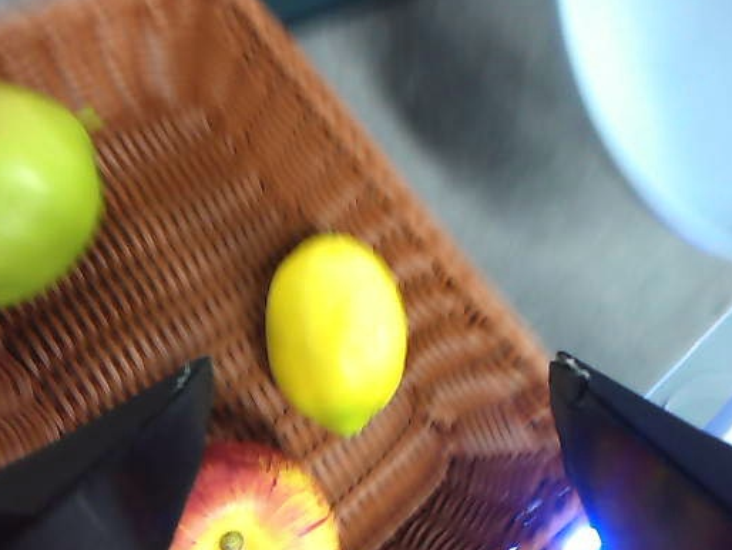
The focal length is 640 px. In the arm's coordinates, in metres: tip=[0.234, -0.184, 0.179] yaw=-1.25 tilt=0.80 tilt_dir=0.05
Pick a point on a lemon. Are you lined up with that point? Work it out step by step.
Lemon: pixel (338, 328)
Spot straight below the gripper: (287, 455)
Offset right in the picture: about 0.010 m
Offset up in the picture: about 0.040 m
Picture right, in the arm's axes = (cos(yaw), sin(yaw)) = (cos(-1.25), sin(-1.25)) = (0.315, -0.949)
Picture up, in the arm's axes = (-sin(yaw), cos(yaw)) = (0.949, 0.315)
Move = offset right * picture right + offset up * picture up = 0.010 * (0.315, -0.949) + 0.040 * (0.949, 0.315) = (0.041, 0.003) m
Goal = tip + move = (0.234, -0.184) + (0.041, 0.003) = (0.275, -0.181) m
Length of the move = sqrt(0.041^2 + 0.003^2) = 0.041 m
Lined up (within 0.02 m)? 0.041 >= 0.02, so no
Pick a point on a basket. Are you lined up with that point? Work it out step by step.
Basket: pixel (231, 187)
Spot straight below the gripper: (287, 455)
Offset right in the picture: about -0.034 m
Offset up in the picture: about 0.123 m
Picture right, in the arm's axes = (cos(yaw), sin(yaw)) = (cos(-1.25), sin(-1.25)) = (0.315, -0.949)
Picture up, in the arm's axes = (-sin(yaw), cos(yaw)) = (0.949, 0.315)
Move = offset right * picture right + offset up * picture up = -0.034 * (0.315, -0.949) + 0.123 * (0.949, 0.315) = (0.106, 0.071) m
Goal = tip + move = (0.234, -0.184) + (0.106, 0.071) = (0.340, -0.113) m
Length of the move = sqrt(0.106^2 + 0.071^2) = 0.128 m
Lined up (within 0.02 m)? 0.128 >= 0.02, so no
